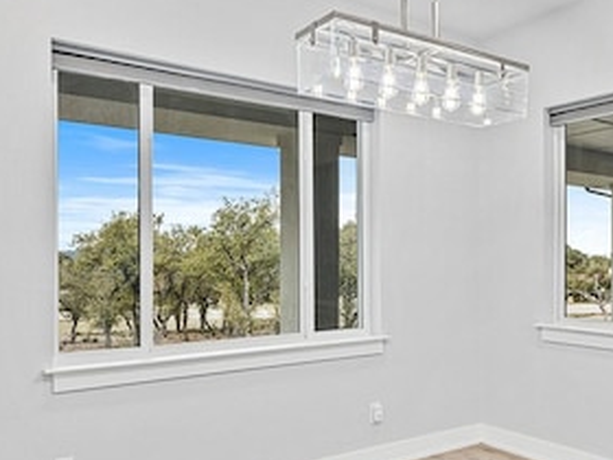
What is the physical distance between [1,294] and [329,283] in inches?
69.9

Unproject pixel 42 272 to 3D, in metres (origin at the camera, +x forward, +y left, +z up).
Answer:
(3.16, 1.15, -0.20)

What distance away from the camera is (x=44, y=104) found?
3.20 metres

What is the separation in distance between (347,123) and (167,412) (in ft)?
6.56

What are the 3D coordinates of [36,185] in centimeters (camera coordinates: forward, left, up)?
(317, 117, 19)

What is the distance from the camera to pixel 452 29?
450 centimetres

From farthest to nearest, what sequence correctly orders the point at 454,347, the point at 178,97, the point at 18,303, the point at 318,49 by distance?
the point at 454,347 > the point at 178,97 > the point at 18,303 > the point at 318,49

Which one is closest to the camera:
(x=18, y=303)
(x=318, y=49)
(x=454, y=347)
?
(x=318, y=49)

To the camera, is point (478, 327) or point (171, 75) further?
point (478, 327)

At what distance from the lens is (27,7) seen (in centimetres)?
318

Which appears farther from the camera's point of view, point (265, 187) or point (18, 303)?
point (265, 187)

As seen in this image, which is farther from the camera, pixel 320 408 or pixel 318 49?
pixel 320 408

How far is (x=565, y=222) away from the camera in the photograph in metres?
4.22

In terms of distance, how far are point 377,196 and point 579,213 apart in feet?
4.29

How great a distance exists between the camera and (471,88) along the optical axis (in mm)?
2579

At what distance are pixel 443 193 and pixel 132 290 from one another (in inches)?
83.0

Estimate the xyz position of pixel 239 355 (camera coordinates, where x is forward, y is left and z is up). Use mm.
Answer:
(3635, 339, -676)

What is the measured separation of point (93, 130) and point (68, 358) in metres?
1.09

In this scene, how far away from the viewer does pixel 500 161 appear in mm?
4487

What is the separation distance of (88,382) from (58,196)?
0.88 m

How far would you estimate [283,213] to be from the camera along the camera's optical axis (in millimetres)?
4003

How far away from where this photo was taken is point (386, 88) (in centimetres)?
246

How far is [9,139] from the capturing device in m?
3.12
